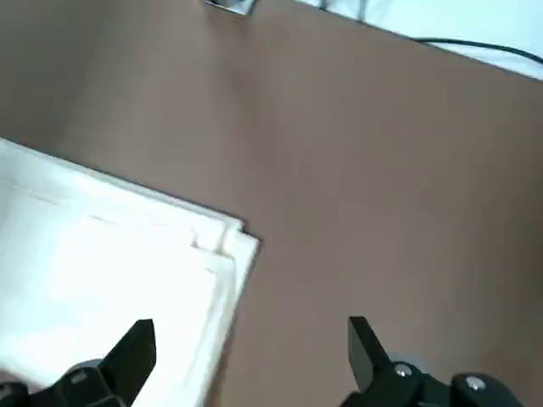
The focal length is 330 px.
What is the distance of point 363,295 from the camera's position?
36.3 cm

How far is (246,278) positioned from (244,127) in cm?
17.6

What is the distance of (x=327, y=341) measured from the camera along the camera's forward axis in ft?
1.194

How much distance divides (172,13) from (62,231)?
30.5cm

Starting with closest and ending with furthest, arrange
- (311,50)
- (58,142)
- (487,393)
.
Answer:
(487,393) < (311,50) < (58,142)

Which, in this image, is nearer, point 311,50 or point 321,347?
point 321,347

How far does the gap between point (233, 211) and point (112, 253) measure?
0.155 m

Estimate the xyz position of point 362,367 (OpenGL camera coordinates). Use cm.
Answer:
(3.2, -5.8, -11.5)

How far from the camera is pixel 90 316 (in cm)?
39.1

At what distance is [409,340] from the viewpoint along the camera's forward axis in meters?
0.355

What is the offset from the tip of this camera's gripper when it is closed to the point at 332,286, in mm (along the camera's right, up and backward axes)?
(75, -36, -212)

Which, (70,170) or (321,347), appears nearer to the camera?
(321,347)

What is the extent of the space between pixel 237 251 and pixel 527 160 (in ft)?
1.092

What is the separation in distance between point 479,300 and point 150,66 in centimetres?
46.9

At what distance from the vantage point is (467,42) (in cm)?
36.9

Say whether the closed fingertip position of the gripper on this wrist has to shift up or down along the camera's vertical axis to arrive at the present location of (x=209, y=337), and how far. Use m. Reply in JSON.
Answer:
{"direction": "down", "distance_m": 0.095}

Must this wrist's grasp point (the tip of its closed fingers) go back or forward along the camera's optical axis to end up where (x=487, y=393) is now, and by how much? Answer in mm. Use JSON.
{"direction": "back", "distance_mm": 71}

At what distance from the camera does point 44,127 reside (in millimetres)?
418

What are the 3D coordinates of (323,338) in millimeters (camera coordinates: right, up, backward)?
(57, -149, -364)

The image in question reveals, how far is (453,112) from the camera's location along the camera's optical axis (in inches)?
14.42

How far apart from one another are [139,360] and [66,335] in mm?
350

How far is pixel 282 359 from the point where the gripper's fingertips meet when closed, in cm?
24.4

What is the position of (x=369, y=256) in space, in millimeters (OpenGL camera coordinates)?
(108, -57, -365)

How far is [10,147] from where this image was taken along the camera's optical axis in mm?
419

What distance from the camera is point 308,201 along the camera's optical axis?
37.6 centimetres

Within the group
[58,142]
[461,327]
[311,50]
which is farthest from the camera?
[58,142]

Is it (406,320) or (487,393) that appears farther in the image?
(406,320)
